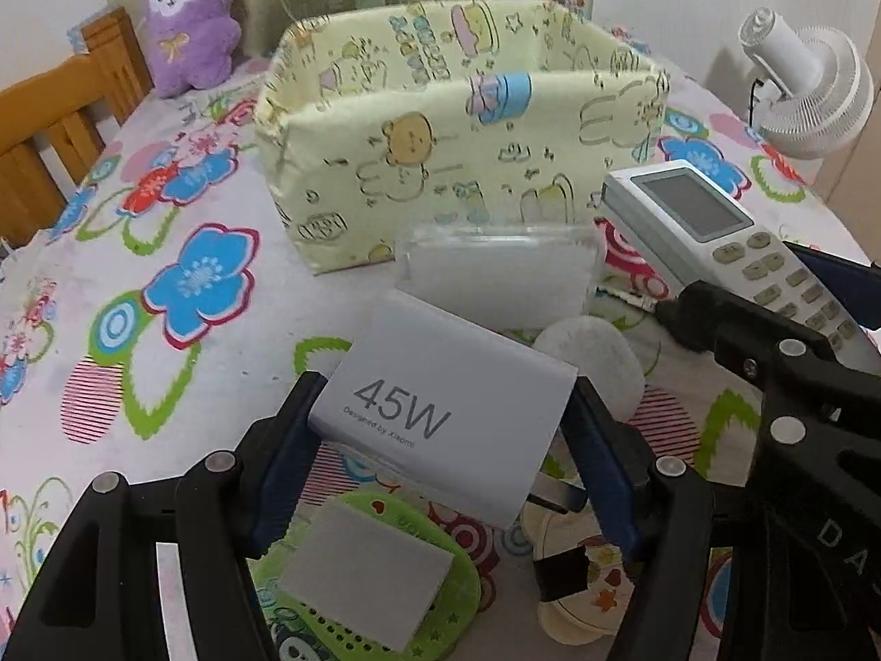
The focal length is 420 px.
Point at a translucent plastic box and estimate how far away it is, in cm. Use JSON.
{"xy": [499, 271], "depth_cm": 16.8}
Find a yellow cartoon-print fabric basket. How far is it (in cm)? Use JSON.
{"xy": [458, 141], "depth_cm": 17.1}
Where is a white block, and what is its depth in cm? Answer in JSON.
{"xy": [363, 579], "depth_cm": 10.0}
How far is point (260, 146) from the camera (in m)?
0.157
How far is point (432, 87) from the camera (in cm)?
15.4
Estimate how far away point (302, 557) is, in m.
0.104
